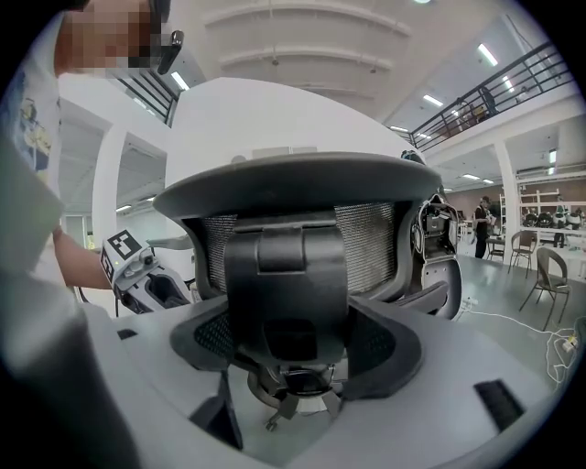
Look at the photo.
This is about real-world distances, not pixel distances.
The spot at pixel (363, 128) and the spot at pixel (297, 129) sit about 0.9 metres from each other.
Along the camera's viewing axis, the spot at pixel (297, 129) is 1.4 metres out.
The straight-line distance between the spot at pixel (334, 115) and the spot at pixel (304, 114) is 0.4 metres.
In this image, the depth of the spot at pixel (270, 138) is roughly 1.4 metres.
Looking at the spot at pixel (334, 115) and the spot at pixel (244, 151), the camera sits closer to the spot at pixel (244, 151).
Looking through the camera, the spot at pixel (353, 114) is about 1.5 metres away.
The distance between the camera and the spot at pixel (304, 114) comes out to 1.4 metres.
